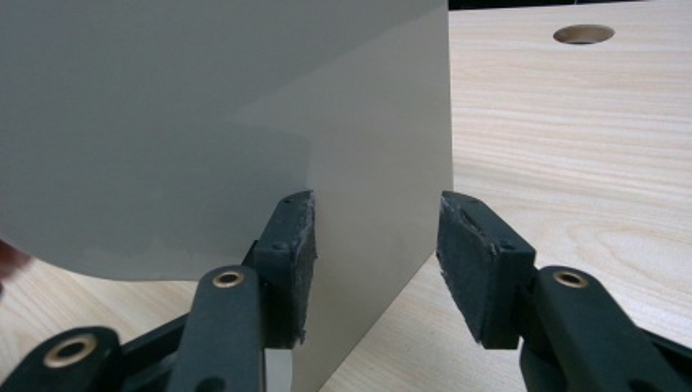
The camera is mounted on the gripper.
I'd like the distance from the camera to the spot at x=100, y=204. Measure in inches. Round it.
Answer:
3
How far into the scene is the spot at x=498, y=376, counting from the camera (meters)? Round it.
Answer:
0.14
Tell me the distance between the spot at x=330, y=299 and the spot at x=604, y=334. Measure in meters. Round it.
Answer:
0.09
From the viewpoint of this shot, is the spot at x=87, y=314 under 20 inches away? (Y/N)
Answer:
Y
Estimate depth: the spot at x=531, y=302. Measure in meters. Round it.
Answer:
0.07
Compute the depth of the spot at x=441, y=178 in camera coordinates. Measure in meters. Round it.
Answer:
0.18
